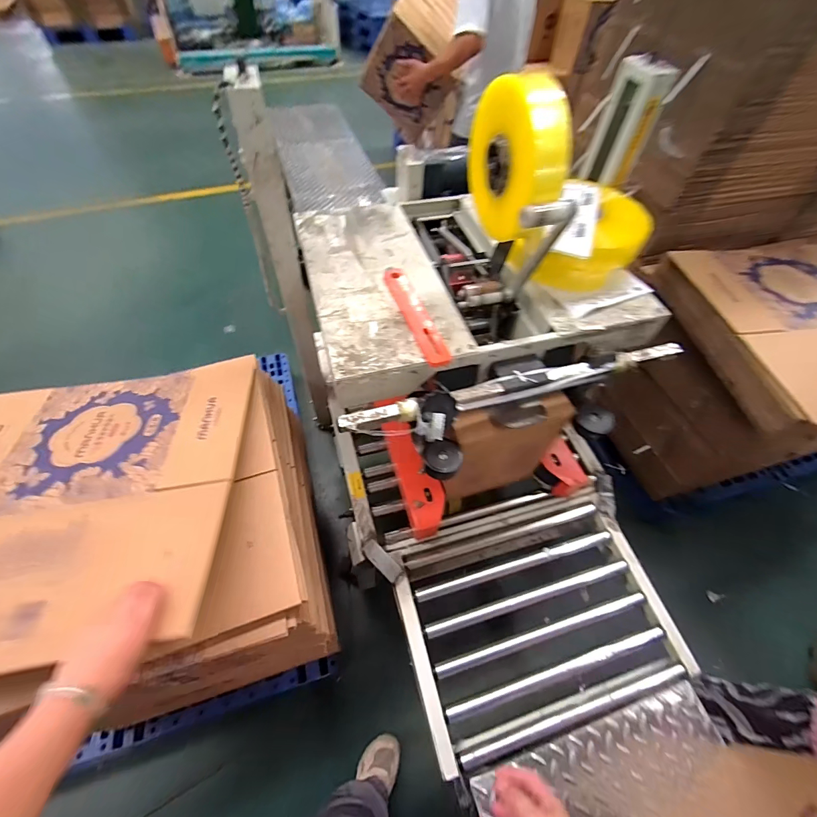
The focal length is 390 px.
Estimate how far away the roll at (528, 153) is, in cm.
59.0
